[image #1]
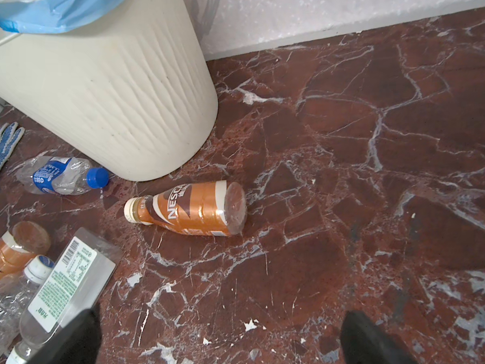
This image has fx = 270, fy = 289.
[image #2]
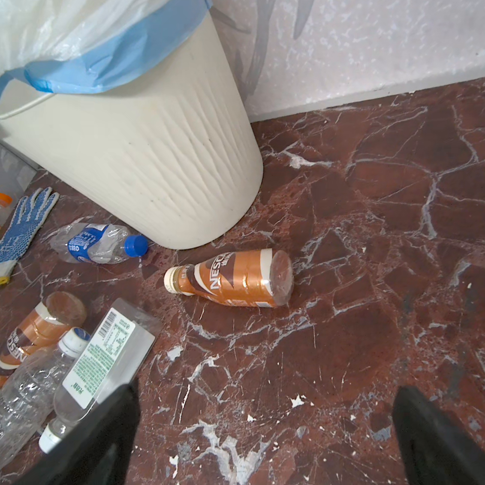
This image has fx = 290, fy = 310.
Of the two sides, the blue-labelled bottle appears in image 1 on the left.
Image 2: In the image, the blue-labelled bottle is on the left.
